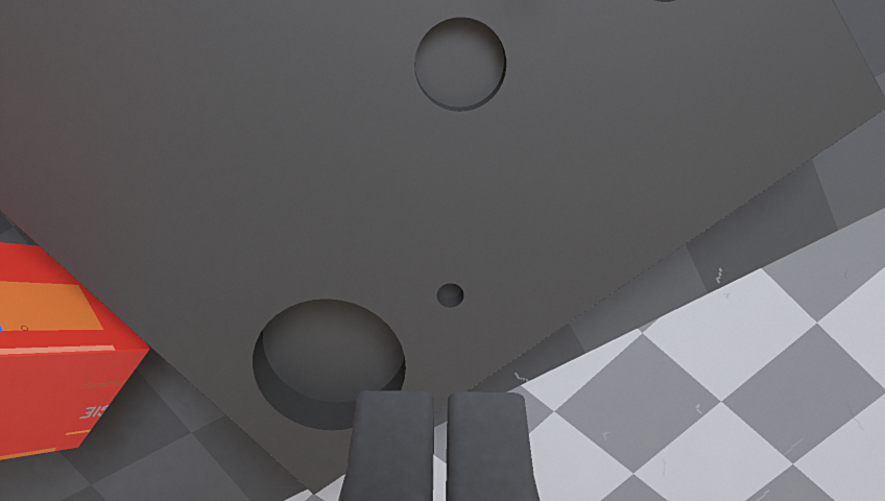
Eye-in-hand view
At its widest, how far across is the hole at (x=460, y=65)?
about 2.4 cm
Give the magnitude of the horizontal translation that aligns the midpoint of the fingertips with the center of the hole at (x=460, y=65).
about 2.6 cm
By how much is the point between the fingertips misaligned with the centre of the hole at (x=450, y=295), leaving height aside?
about 4.3 cm
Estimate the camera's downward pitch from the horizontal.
about 67 deg
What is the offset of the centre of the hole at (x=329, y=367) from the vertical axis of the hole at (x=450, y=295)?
about 4.5 cm
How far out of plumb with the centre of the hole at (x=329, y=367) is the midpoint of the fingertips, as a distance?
about 7.4 cm
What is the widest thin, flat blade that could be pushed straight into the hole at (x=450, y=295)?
about 0.8 cm
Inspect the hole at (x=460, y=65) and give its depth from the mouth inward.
about 0.6 cm
